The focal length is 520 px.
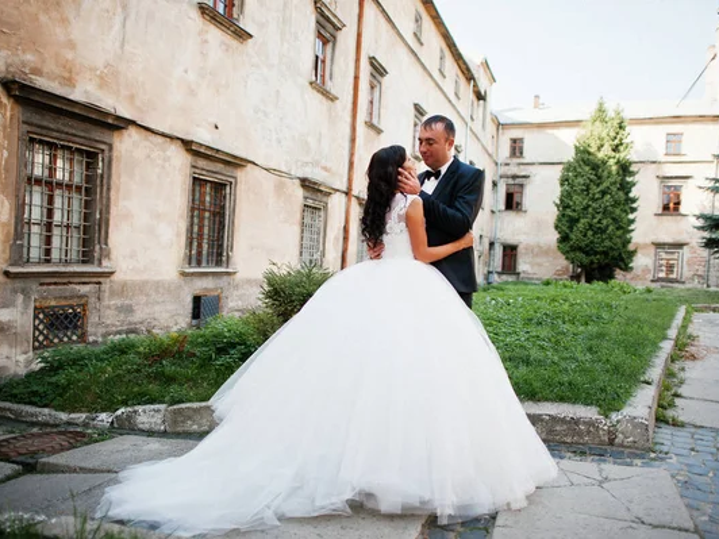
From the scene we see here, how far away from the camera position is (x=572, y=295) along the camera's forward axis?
1430 cm

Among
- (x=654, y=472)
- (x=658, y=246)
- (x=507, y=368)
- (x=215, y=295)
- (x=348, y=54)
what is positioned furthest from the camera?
(x=658, y=246)

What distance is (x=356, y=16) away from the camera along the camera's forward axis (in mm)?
13251

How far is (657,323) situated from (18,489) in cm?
879

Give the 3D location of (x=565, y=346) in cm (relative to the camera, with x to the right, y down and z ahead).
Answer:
(246, 92, 612)

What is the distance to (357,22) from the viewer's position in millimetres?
13313

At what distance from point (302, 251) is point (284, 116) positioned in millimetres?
3082

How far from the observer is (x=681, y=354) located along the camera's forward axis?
23.1 feet

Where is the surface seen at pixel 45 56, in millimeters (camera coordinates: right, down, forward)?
(-3573, -2430, 5913)

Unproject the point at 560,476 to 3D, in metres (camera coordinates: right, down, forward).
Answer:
(1.17, 1.21, 3.00)

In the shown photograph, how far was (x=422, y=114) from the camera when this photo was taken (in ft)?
61.7

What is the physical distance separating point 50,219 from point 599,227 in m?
26.4

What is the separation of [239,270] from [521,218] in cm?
2680

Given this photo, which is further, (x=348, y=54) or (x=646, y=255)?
(x=646, y=255)

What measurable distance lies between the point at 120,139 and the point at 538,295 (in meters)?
11.0

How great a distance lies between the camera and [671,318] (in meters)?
9.77

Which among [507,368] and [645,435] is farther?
[507,368]

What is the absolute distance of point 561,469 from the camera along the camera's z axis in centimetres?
312

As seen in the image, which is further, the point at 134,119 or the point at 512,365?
the point at 134,119

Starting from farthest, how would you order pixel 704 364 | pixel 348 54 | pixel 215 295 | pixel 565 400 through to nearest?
pixel 348 54
pixel 215 295
pixel 704 364
pixel 565 400

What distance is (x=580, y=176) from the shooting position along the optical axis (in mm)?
27748

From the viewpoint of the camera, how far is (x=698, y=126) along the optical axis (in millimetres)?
29122

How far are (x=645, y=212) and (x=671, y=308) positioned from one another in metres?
21.0
